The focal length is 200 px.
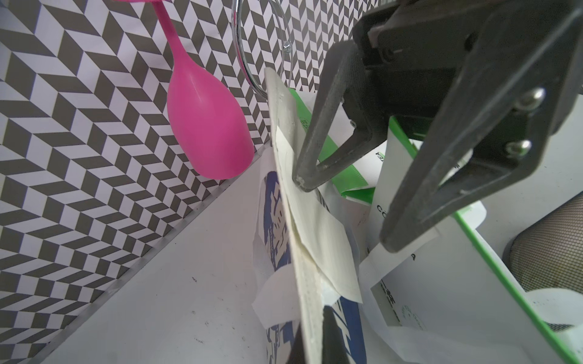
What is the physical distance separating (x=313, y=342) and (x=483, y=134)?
87 mm

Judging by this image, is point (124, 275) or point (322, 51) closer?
point (124, 275)

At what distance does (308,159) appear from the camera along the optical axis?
0.12 m

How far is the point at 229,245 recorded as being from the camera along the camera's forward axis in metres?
0.40

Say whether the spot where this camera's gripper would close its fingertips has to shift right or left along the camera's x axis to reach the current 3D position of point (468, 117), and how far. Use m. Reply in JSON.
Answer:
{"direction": "right", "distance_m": 0.052}

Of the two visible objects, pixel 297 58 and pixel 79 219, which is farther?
pixel 297 58

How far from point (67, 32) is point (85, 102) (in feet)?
0.23

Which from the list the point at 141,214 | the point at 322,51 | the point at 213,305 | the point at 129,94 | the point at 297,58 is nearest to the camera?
the point at 129,94

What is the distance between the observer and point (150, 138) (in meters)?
0.34

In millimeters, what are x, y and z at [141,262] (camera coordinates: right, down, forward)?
(-341, 127, 410)

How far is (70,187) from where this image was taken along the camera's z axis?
0.29 m

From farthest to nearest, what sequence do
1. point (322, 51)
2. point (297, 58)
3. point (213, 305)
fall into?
point (322, 51) > point (297, 58) > point (213, 305)

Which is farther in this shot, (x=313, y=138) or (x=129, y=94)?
(x=129, y=94)

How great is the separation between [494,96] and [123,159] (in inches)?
17.18

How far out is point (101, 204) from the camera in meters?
0.33

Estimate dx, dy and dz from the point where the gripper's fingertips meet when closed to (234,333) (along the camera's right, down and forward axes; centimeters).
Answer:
(-12.0, 15.4, 22.6)

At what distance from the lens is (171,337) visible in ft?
1.08

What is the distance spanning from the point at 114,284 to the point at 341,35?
30.09 inches

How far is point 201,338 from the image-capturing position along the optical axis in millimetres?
323

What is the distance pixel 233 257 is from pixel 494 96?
0.40 meters

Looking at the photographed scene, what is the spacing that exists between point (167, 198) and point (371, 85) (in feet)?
1.42

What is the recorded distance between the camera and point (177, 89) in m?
0.20

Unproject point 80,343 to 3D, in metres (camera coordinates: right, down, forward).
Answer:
(-0.388, 0.232, 0.343)

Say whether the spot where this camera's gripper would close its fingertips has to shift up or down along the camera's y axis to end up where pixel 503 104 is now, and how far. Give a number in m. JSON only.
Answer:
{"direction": "up", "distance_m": 0.078}

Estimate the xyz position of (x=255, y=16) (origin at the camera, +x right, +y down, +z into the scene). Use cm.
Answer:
(-10.0, -30.9, 37.6)

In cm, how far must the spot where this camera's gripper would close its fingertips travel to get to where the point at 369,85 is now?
12.6

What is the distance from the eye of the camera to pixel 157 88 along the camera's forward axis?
0.32m
